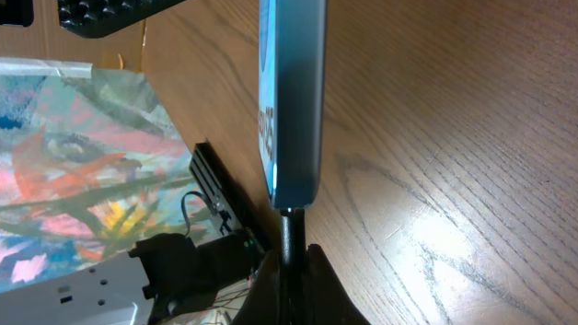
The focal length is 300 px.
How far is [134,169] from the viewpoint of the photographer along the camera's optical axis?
999mm

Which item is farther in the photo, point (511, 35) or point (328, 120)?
point (328, 120)

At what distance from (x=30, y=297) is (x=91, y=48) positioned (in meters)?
0.601

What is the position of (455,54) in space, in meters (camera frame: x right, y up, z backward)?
(0.120, 0.078, -0.215)

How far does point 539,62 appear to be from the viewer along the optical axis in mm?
181

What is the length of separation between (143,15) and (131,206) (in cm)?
115.3

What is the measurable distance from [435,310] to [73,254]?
1.254m

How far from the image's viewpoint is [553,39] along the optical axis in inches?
6.89

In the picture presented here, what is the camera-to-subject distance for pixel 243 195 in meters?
0.455

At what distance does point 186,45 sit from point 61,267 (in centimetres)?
104.4

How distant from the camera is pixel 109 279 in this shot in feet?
0.921

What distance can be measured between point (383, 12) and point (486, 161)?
0.145 meters

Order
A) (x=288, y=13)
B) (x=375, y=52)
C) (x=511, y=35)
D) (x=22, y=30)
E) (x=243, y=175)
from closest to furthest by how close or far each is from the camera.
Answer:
(x=288, y=13) → (x=511, y=35) → (x=375, y=52) → (x=243, y=175) → (x=22, y=30)

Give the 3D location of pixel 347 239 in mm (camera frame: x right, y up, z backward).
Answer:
(61, -81, -314)

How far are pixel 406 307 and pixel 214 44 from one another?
17.00 inches

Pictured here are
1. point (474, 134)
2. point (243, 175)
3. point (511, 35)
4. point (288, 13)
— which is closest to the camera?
point (288, 13)

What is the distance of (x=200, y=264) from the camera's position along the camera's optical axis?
34.7cm

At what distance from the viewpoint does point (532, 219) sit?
0.640 ft

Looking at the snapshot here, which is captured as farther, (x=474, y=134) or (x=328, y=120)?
(x=328, y=120)

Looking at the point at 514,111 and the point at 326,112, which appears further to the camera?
the point at 326,112

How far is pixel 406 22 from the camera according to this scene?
0.238 m

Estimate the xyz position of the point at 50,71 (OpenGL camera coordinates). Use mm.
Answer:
(-527, 201, -644)

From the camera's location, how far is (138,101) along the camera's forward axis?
83.4 centimetres
